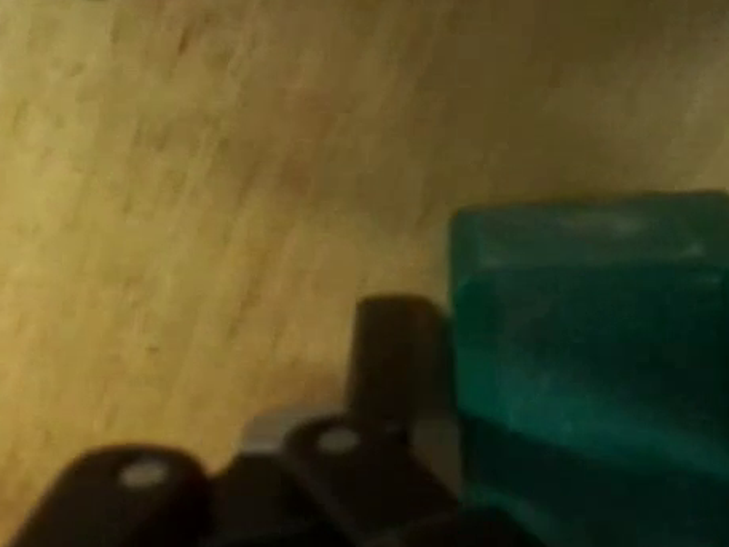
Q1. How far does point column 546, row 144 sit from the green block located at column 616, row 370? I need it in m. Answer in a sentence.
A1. As the crow flies, the green block located at column 616, row 370 to point column 546, row 144 is 0.037 m.

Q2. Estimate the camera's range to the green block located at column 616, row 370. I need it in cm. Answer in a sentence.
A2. From where the picture was taken, the green block located at column 616, row 370 is about 14.2 cm away.

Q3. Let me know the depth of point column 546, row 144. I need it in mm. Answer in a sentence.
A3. The distance from the camera to point column 546, row 144 is 163 mm.

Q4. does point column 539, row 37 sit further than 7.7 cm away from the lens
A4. Yes

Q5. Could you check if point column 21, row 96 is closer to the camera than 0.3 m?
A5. Yes

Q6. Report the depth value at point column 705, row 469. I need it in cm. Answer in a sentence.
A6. The distance between the lens and point column 705, row 469 is 14.5 cm.

